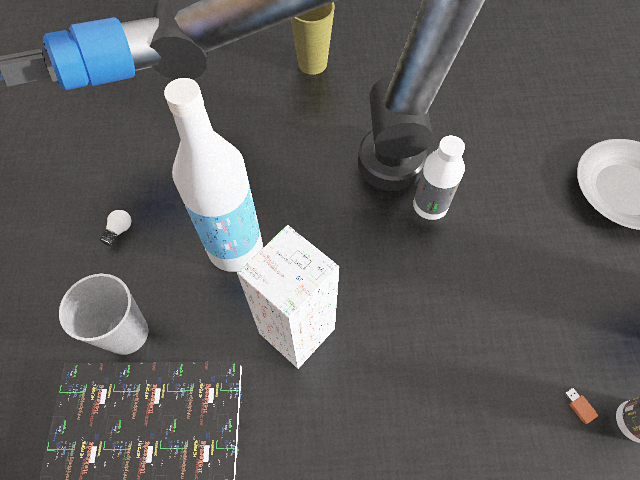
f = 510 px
the bulb at (x=115, y=226) depth from viewpoint = 0.695 metres
the bulb at (x=115, y=226)–the cup at (x=102, y=313) distance = 0.126 metres
estimated depth of the bottle at (x=440, y=179) = 0.641 metres
camera-to-cup at (x=102, y=313) distance = 0.633 metres
the spot at (x=595, y=396) distance from viewpoint = 0.616 metres
the spot at (x=206, y=100) or the plug at (x=581, y=406) farther away = The spot at (x=206, y=100)
camera-to-spot at (x=167, y=398) distance = 0.594 metres
